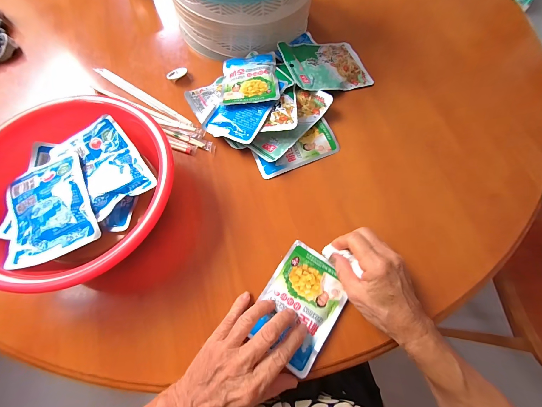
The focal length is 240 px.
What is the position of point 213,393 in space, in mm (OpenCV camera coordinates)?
(-53, 175, 222)

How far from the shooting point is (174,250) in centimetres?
31.4

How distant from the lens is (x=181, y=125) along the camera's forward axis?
0.36 meters

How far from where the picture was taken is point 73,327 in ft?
0.93

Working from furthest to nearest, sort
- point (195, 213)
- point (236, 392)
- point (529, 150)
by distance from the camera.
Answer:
point (529, 150)
point (195, 213)
point (236, 392)

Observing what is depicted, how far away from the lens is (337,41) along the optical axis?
45.3 cm

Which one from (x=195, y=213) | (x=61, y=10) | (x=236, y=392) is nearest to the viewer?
(x=236, y=392)

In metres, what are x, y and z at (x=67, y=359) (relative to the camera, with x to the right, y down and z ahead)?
(-0.230, 0.176, 0.271)

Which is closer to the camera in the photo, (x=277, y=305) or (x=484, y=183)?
(x=277, y=305)

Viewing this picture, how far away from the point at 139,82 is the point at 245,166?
24.7cm

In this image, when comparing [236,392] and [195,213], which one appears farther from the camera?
[195,213]

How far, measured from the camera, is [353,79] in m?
0.42

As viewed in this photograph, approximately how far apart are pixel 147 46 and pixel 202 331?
0.49 metres

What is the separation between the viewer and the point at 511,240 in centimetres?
32.4

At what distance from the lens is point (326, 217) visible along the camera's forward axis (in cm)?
32.9

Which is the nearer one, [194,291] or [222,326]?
[222,326]

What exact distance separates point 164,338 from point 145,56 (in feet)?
1.52

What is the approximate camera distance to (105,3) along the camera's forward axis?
1.635 feet

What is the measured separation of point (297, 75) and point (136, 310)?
40.2 centimetres

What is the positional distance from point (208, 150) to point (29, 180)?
216 millimetres

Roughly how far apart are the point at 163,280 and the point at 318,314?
0.19 meters

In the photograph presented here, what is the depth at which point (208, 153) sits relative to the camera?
1.183 feet

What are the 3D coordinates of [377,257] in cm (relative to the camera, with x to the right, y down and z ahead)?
(10.7, 5.4, 24.2)
